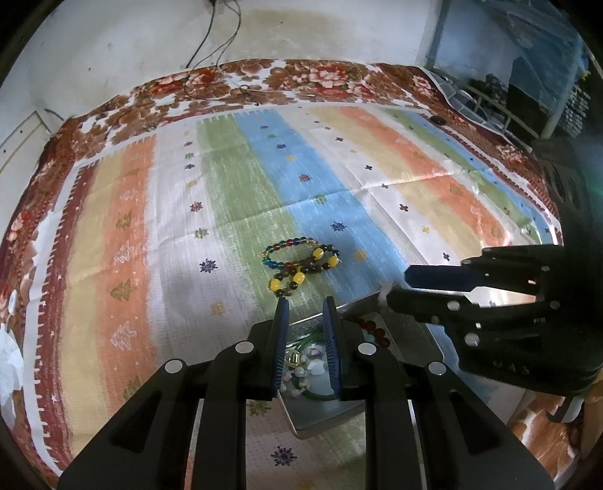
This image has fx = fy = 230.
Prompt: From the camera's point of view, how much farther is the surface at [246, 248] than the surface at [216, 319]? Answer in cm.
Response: Roughly 6.4 centimeters

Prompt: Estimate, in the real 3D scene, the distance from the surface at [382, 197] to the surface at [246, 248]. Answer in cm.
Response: Roughly 24.8 centimeters

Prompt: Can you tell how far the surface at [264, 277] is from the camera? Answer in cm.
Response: Roughly 27.8 centimeters

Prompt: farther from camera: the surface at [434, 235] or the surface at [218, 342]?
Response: The surface at [434, 235]

